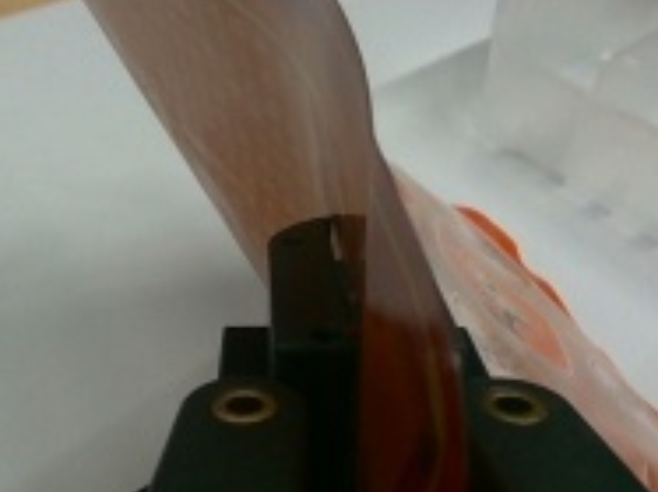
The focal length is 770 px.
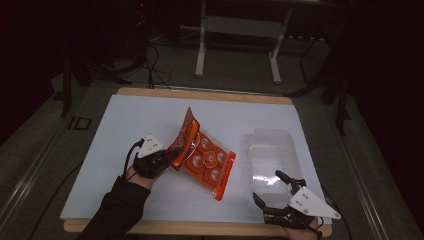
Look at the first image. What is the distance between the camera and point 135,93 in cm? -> Roughly 38.3 centimetres.
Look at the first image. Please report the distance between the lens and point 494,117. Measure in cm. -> Roughly 37.7 centimetres.
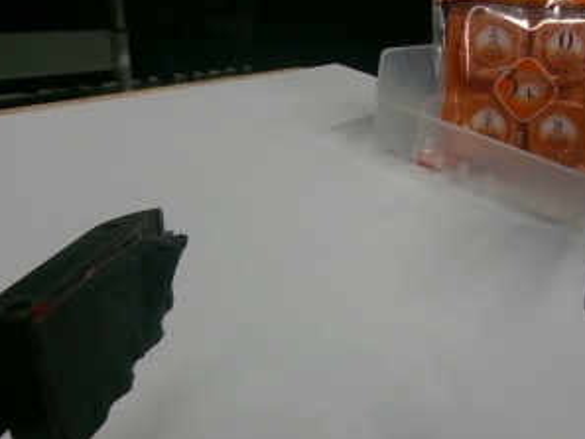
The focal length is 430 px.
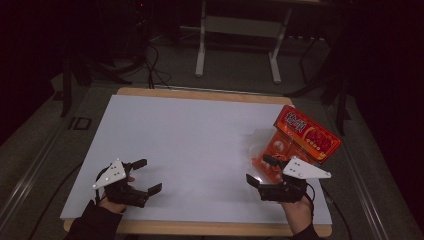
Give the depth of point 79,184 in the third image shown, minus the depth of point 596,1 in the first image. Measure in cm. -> -7.9 centimetres.
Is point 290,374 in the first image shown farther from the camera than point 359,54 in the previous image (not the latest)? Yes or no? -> No.
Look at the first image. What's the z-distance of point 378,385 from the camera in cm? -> Roughly 8.1 centimetres.
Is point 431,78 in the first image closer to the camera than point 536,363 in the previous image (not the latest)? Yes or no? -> No.
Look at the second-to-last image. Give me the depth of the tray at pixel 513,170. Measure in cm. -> Roughly 34.3 centimetres.
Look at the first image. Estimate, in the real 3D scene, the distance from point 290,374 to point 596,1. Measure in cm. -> Roughly 37.8 centimetres.
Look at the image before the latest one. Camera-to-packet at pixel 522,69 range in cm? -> Roughly 36.5 centimetres.
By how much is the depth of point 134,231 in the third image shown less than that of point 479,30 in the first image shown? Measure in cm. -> 38.5 centimetres.
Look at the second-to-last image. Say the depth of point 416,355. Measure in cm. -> Roughly 21.8 centimetres.
